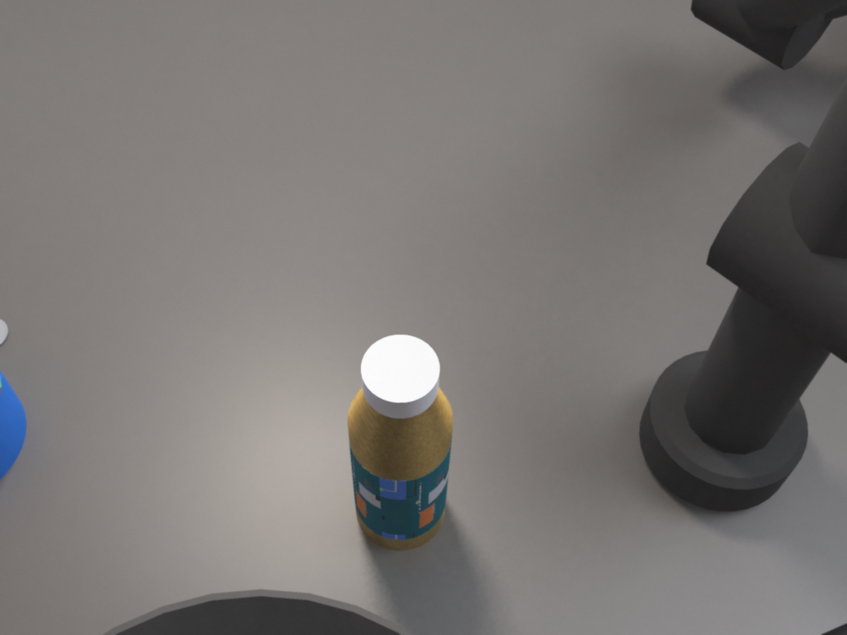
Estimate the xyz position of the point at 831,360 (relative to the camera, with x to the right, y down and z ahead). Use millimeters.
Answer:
(224, 24, 553)

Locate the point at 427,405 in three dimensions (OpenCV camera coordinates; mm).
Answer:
(2, 34, 389)

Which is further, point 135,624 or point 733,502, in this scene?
point 733,502

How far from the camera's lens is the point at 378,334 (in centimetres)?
55.6

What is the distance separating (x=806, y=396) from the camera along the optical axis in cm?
54.0

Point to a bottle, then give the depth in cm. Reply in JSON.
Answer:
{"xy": [400, 444], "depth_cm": 40.1}

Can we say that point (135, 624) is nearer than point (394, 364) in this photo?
No

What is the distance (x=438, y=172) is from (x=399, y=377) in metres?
0.264

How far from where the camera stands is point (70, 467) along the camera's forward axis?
20.04 inches

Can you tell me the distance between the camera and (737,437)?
0.468m

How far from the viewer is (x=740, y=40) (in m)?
0.585

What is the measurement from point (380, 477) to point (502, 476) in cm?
10.8

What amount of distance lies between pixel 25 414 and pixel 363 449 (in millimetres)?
215

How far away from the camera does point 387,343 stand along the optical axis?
39.2cm

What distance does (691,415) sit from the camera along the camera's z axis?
485 millimetres

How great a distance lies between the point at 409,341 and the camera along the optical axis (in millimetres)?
393

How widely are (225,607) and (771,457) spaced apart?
0.860 feet

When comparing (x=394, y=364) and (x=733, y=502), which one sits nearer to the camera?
(x=394, y=364)
